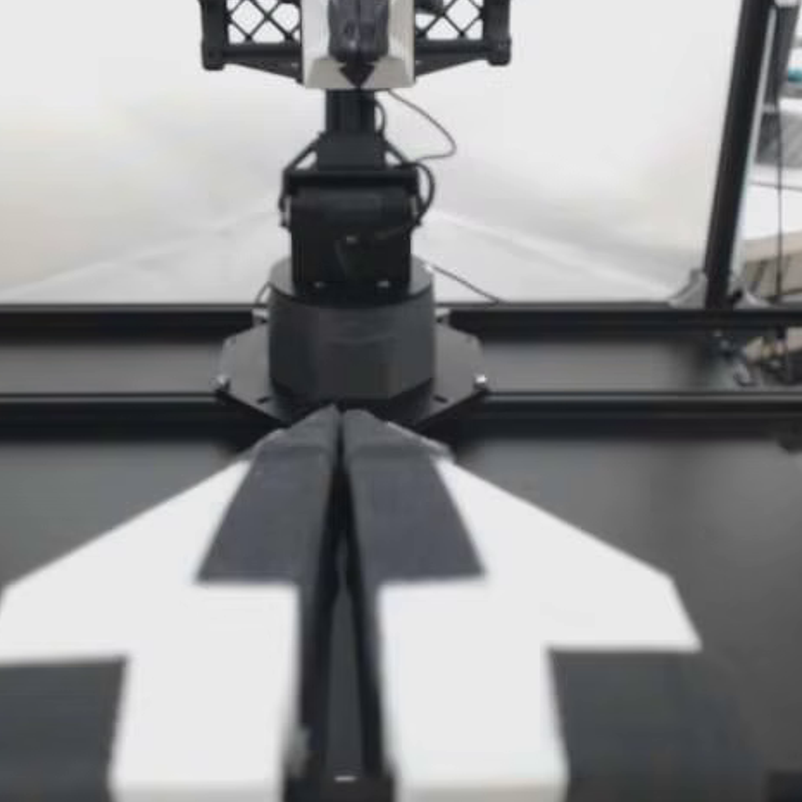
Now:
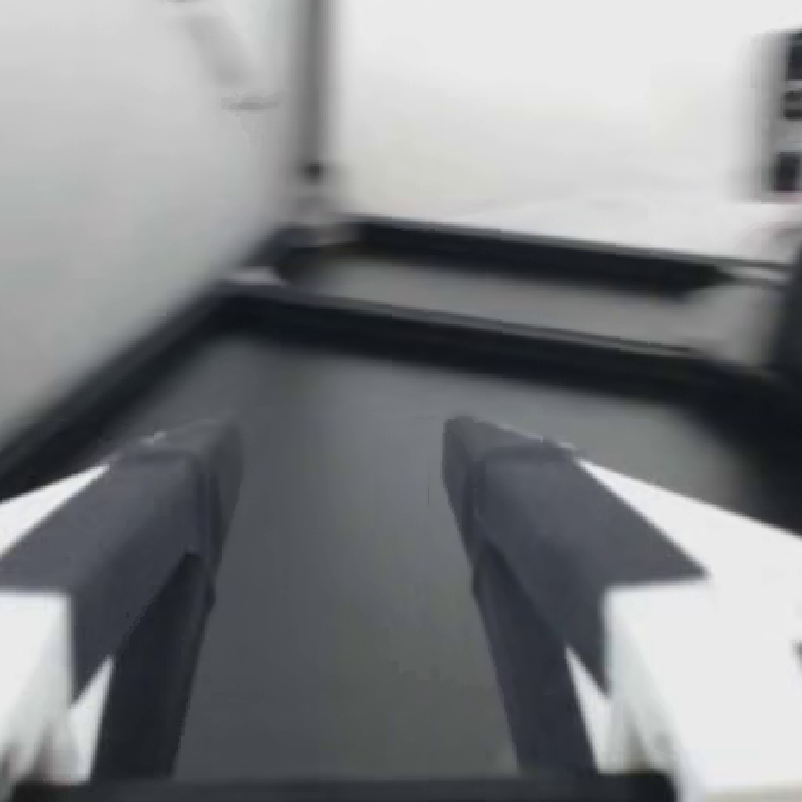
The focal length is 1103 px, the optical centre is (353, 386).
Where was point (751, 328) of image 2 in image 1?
[261, 366]
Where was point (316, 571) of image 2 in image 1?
out of view
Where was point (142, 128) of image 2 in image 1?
out of view
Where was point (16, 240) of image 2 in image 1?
out of view
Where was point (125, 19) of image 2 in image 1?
out of view
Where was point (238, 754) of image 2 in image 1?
out of view
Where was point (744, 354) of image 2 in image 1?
[253, 391]
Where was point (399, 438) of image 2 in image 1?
out of view
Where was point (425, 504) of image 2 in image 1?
out of view
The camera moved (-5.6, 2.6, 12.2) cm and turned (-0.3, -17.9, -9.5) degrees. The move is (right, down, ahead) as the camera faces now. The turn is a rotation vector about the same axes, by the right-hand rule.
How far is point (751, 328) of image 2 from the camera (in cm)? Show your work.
In image 1: (261, 366)
Lens distortion: small
Corrected for the turn = (261, 366) rotated by (0.3, 17.9, 9.5) degrees = (614, 374)
Disparity in x = 614 − 751 = -137 px
Pixels from centre = 614 − 353 = 261 px
Depth = (focal length × move right − pixels from centre × move ahead) ÷ disparity = (1103 × (-5.6) − 261 × 12.2) ÷ (-137) = (-6176.8 − 3184.2) ÷ (-137) = -9361 ÷ (-137) = 68.3 cm
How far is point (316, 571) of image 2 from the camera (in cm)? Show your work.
In image 1: out of view, so can't triangulate
Depth ≈ 49.4 cm
